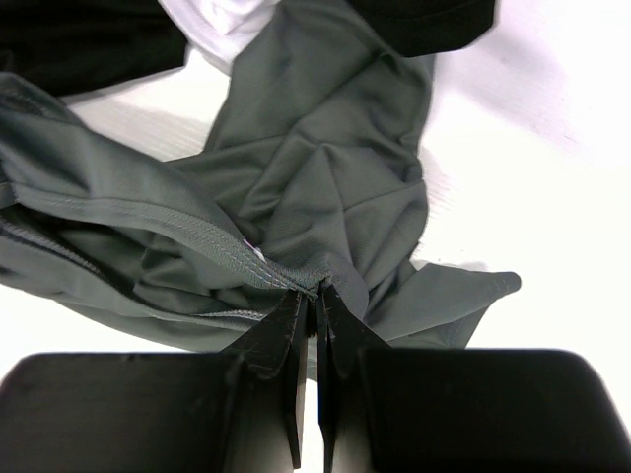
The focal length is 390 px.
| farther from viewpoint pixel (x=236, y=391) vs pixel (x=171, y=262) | pixel (x=171, y=262) |
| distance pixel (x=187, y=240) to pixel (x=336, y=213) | 3.2in |
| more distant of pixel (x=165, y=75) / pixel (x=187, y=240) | pixel (x=165, y=75) |
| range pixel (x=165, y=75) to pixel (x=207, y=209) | 5.8in |
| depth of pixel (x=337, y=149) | 9.0in |
